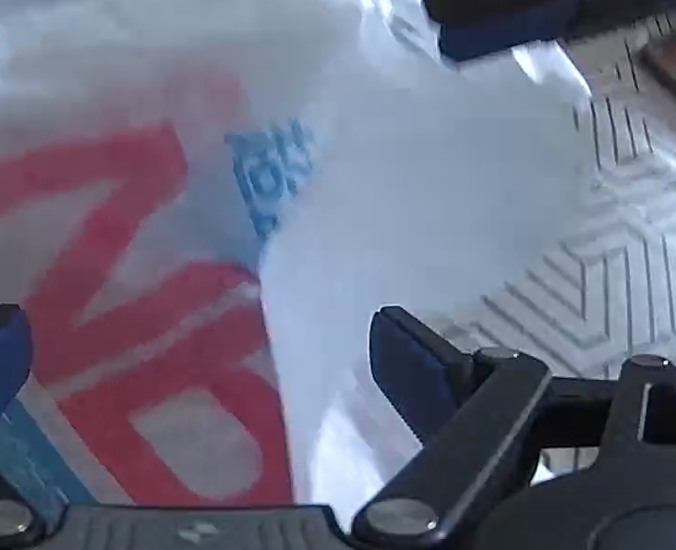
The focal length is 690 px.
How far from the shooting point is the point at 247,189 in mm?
254

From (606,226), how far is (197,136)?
8.68 inches

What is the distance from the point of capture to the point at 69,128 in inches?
8.84

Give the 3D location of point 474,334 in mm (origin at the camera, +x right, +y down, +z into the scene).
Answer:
(58, 26, 290)

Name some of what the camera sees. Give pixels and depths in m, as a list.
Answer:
- patterned table (642, 233): 0.348 m

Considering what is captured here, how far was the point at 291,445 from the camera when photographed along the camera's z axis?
0.779 ft

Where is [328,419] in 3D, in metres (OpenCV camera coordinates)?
(-0.002, 0.051, 0.242)

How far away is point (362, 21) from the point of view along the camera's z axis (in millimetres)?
245

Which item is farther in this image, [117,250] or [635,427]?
[117,250]

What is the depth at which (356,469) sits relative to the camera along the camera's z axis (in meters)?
0.23

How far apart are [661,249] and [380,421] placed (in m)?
0.20

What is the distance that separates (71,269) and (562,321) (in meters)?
0.21

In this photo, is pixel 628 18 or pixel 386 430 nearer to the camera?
pixel 628 18

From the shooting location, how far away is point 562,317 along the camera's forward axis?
1.002ft

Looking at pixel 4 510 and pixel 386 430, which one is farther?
pixel 386 430

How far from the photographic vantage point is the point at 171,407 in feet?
0.79

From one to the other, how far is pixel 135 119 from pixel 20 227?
0.06 m

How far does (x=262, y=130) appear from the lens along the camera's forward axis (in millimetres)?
251
